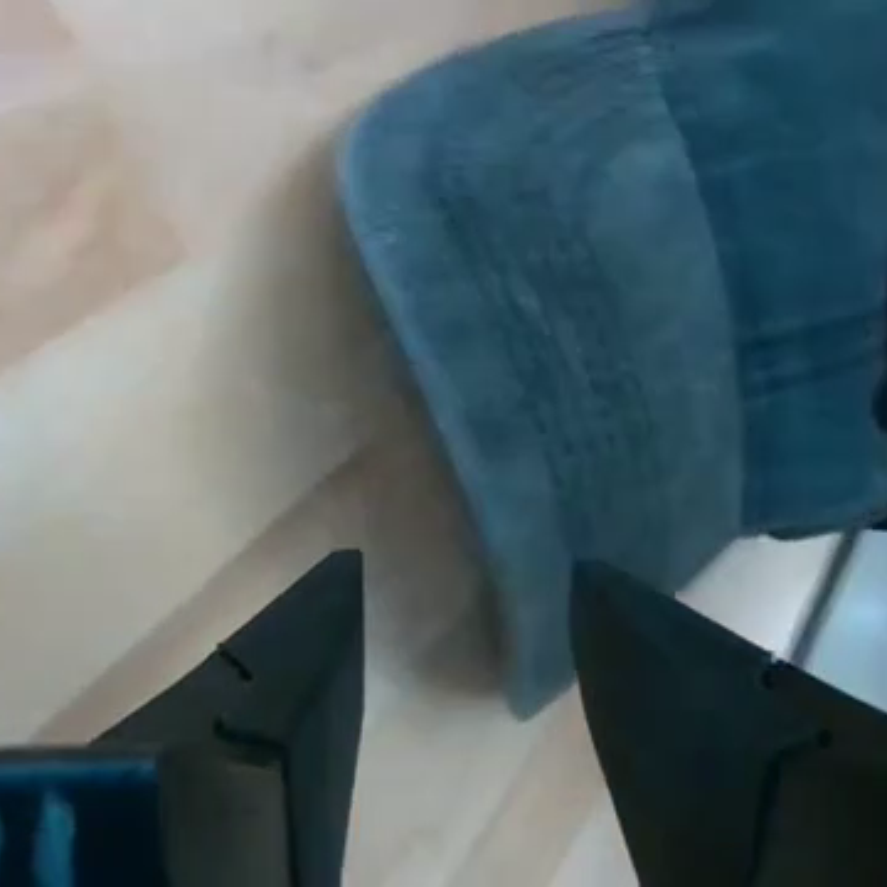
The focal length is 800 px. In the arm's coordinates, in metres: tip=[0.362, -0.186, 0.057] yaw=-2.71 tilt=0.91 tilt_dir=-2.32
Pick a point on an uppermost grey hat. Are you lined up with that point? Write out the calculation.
Uppermost grey hat: pixel (627, 181)
Going straight down, the gripper lands at: (270, 555)
Gap right in the image ≈ 0.050 m
Gap up in the image ≈ 0.067 m
Image right, in the arm's axes = (cos(yaw), sin(yaw)) = (cos(-2.71), sin(-2.71)) = (-0.908, -0.418)
Image up, in the arm's axes = (-sin(yaw), cos(yaw)) = (0.418, -0.908)
Move = gap right · image right + gap up · image up = 0.050 · (-0.908, -0.418) + 0.067 · (0.418, -0.908) = (-0.017, -0.082) m
Target = tip + move = (0.362, -0.186) + (-0.017, -0.082) = (0.345, -0.268) m
Distance to move = √((-0.017)² + (-0.082)²) = 0.084 m
Lined up (within 0.02 m)? 0.084 ≥ 0.02, so no
